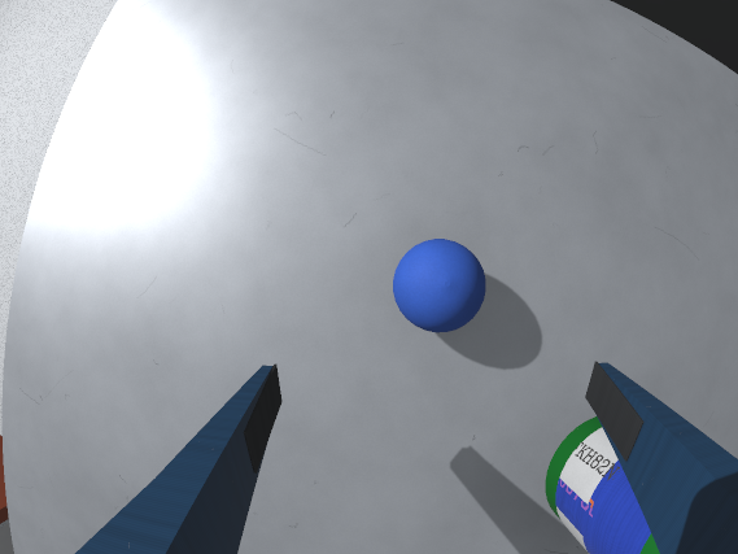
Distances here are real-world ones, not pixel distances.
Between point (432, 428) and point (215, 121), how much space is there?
0.638ft

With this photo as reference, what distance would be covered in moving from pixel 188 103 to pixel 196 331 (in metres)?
0.126

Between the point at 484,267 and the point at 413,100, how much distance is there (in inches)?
3.67

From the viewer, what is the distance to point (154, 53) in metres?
0.205

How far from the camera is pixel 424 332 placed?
0.192m

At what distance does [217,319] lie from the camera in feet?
0.637

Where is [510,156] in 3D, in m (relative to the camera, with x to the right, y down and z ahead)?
(0.072, -0.062, 0.196)

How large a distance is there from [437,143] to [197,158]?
12.5cm

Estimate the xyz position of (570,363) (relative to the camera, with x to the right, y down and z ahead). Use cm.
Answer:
(10.3, 4.4, 18.9)

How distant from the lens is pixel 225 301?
195 millimetres

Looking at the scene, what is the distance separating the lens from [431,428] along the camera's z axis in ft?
0.620

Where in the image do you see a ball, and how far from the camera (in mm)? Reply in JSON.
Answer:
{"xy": [439, 286], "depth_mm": 154}

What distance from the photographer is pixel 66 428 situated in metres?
0.192

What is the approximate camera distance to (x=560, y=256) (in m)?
0.193

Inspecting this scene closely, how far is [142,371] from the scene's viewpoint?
19.3cm
